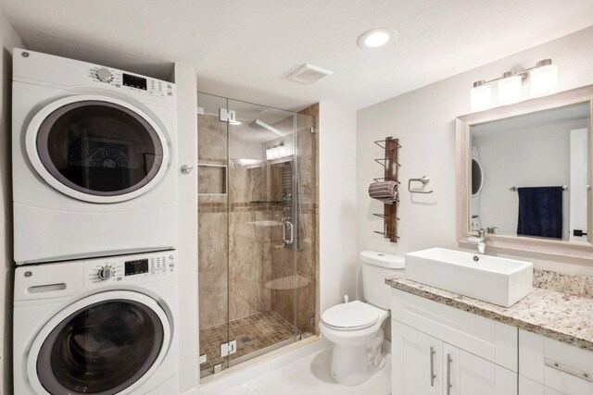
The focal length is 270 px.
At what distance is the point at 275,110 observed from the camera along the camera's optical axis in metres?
2.50

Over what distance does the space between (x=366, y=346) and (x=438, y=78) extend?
7.01 feet

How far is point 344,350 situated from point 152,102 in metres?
2.15

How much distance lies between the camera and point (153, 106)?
1.54 m

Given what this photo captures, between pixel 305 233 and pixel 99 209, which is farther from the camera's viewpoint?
pixel 305 233

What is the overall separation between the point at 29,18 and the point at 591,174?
2895 millimetres

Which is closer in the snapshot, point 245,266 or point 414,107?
point 414,107

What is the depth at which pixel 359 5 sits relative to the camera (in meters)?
1.22

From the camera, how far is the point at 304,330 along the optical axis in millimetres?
2607

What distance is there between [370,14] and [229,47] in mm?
800

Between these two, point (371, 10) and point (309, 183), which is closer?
point (371, 10)

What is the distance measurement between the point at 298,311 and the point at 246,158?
5.13 feet

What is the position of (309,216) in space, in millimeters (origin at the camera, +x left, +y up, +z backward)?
(-129, -187, -2574)

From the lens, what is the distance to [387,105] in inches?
95.4

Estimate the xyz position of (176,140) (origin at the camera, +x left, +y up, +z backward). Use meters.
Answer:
(0.73, 0.35, -1.63)

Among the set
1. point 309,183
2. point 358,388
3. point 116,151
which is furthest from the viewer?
point 309,183

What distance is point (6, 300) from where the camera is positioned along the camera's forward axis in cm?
126

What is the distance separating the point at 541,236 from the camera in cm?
156

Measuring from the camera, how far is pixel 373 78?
198 centimetres

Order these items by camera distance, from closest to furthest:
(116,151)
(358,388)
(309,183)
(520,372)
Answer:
(520,372)
(116,151)
(358,388)
(309,183)

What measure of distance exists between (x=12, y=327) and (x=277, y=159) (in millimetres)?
1978

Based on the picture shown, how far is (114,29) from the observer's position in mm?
1379

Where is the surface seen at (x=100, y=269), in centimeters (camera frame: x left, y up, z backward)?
(101, -37, -138)
